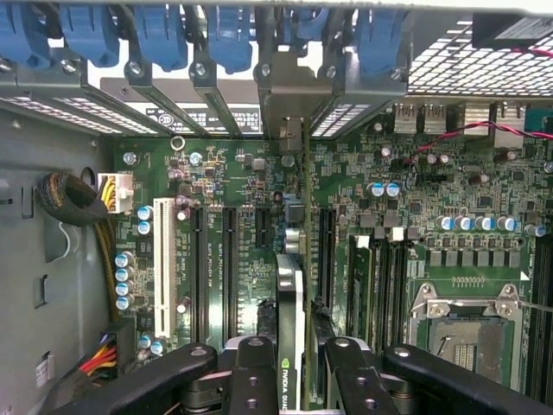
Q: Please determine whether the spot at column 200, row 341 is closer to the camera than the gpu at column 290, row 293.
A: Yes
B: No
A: B
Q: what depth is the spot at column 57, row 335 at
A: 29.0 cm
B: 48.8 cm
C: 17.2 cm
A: C
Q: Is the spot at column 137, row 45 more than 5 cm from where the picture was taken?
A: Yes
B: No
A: A
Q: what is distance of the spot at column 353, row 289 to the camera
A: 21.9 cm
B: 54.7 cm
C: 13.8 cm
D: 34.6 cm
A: A
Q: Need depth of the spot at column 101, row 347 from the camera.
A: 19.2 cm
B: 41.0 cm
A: A
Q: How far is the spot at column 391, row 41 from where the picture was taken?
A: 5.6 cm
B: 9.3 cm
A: B
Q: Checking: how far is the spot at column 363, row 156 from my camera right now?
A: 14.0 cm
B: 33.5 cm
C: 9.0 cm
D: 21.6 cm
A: D
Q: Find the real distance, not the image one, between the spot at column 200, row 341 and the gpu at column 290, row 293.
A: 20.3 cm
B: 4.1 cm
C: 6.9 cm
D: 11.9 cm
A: D
